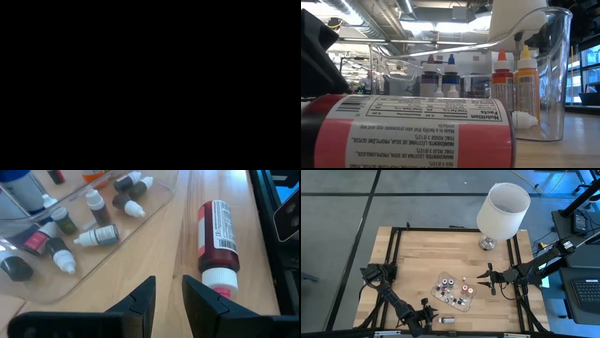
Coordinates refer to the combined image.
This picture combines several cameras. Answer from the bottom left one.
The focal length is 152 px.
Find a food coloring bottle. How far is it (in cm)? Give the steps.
Location: (217, 236)
Edge pixels: (197, 249), (236, 248)
Apparent size = √((236 − 197)² + (249 − 248)²) = 39 px
Actual size ≈ 3.4 cm
Depth = focal length × actual size / apparent size = 152 × 3.4 / 39 = 13.3 cm
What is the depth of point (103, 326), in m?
0.036
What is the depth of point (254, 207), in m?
0.209
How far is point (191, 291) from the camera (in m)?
0.084
